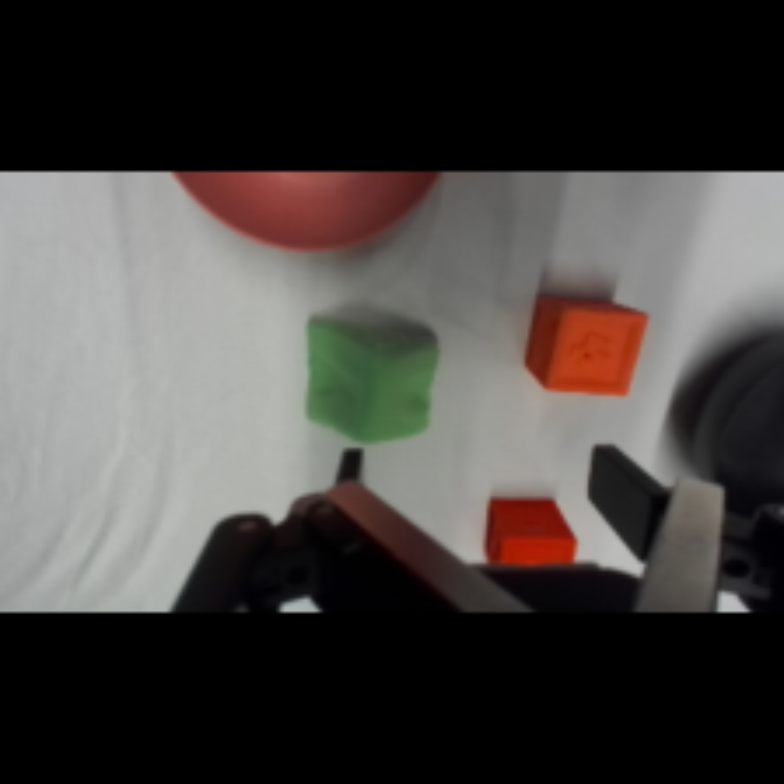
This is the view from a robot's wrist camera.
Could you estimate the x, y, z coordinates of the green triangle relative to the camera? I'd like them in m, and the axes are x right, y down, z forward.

(-0.016, -0.016, 0.279)

